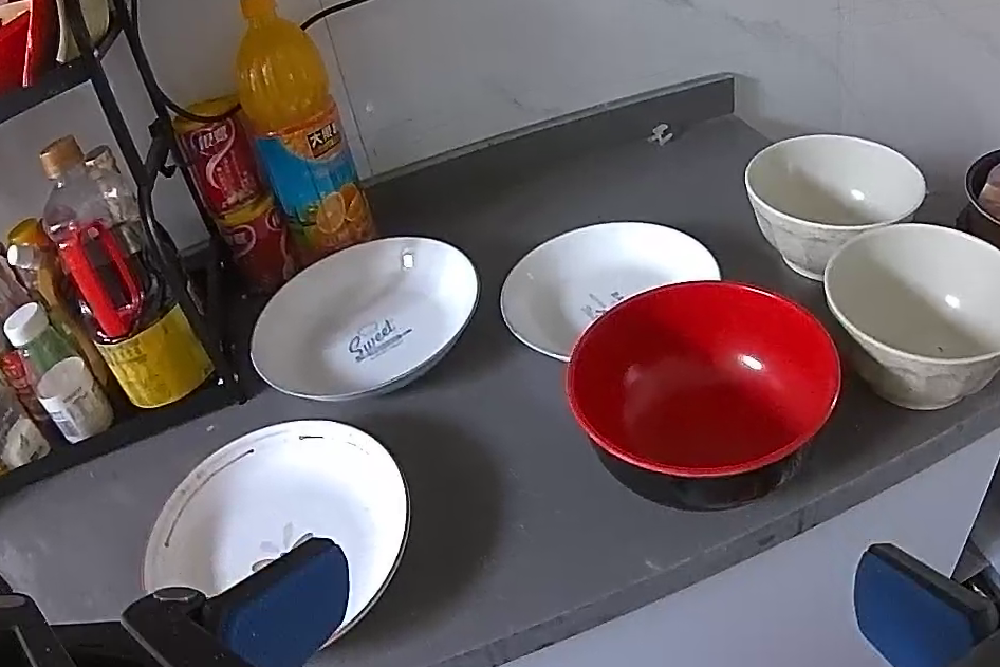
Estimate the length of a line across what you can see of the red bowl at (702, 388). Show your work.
Physical span ~ 16.6 cm
Edges: (566, 379), (840, 379)
Span in the image = 840 - 566 = 274 px
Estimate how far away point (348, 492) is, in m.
0.518
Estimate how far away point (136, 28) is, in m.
0.554
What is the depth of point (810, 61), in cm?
88.6
